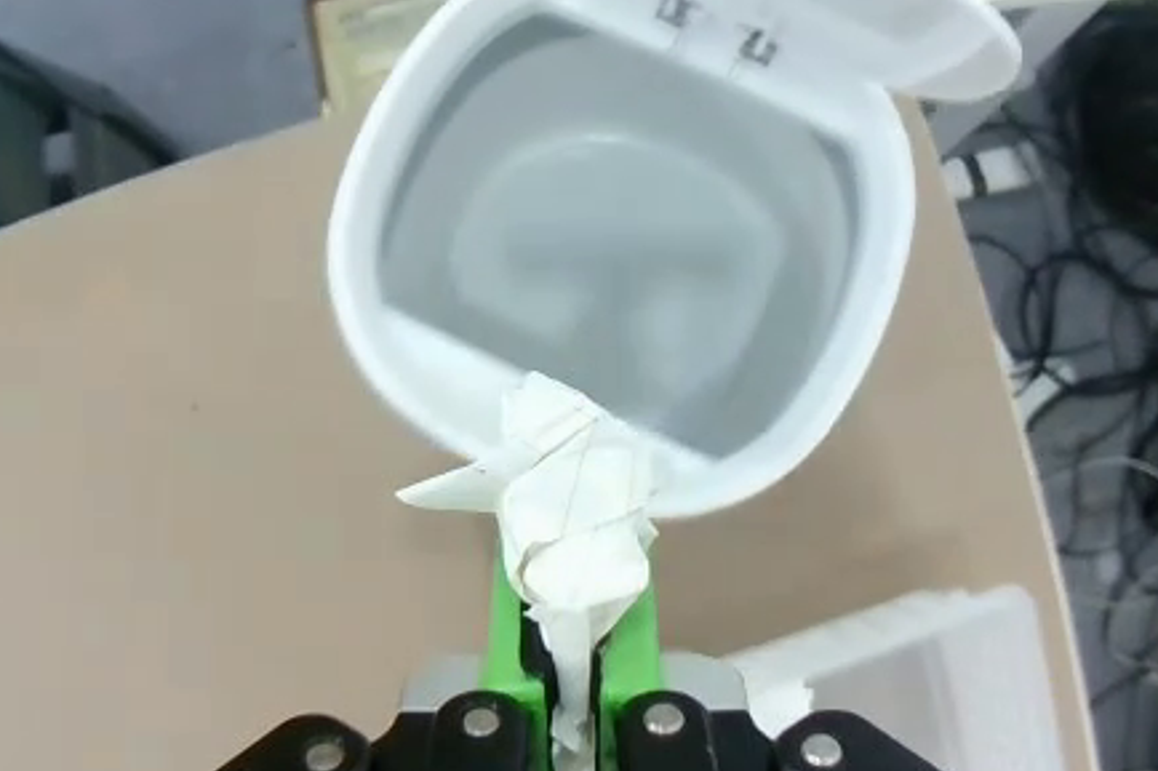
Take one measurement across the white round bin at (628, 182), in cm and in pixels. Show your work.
Real size ≈ 12.9 cm
Edge pixels: (385, 88), (906, 247)
Apparent size = √((906 - 385)² + (247 - 88)²) = 545 px
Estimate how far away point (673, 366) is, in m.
0.344
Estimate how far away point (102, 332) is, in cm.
35.3
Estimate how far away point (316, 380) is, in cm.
35.3
